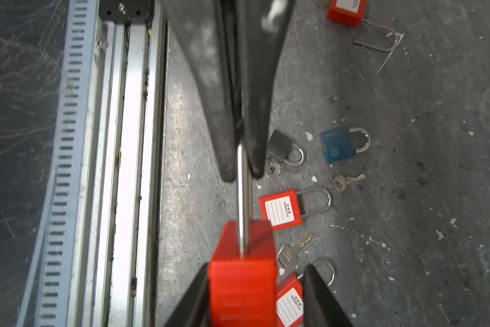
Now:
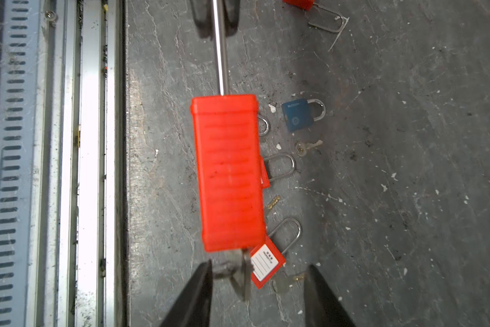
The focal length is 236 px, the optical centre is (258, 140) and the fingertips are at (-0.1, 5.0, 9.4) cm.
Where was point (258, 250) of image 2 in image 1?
[285, 293]
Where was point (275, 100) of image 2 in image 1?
[312, 127]
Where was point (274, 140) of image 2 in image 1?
[309, 171]
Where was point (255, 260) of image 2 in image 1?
[282, 304]
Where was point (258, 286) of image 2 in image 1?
out of view
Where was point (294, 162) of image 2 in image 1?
[331, 197]
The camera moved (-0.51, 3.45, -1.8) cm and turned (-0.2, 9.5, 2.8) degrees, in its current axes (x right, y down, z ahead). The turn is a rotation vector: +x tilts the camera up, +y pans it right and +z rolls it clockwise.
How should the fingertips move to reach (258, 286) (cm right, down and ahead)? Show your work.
Match in image 1: out of view, so can't triangulate
Depth ≈ 28.0 cm
Right of the camera ≈ 0.0 cm
Down from the camera ≈ 16.2 cm
Offset = (right, down, depth) - fingertips = (0.0, 16.2, 28.0) - (-0.1, 5.0, 9.4) = (0.1, 11.2, 18.6) cm
Between the fingers? no
